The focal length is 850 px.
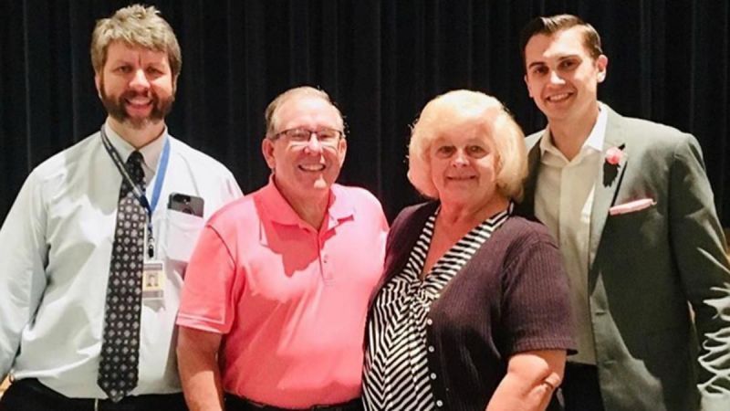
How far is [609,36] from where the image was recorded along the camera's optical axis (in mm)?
4527

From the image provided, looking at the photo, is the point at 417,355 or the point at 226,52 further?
the point at 226,52

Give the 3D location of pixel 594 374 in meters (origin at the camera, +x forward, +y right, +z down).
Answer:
(2.07, 0.56, 0.41)

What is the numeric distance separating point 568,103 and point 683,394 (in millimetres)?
756

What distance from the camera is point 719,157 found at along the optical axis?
14.6 ft

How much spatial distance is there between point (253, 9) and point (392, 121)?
93cm

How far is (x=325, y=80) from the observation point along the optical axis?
4508 millimetres

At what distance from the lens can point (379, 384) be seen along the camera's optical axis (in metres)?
1.96

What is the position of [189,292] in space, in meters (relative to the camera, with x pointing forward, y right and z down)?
(2.04, -0.42, 0.21)

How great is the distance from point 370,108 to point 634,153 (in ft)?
8.48

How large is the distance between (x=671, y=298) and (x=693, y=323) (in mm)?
120

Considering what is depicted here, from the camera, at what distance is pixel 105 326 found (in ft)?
6.95

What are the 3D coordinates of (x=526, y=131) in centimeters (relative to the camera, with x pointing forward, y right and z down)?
(456, 86, -39)

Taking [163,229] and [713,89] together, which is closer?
[163,229]

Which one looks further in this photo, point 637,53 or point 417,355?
point 637,53

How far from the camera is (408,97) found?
454 centimetres

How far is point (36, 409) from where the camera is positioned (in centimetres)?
216

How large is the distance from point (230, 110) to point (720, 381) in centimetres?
305

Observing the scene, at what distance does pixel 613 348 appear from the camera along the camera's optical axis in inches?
78.4

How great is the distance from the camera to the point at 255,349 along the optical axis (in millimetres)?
2027

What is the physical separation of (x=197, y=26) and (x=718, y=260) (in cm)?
317
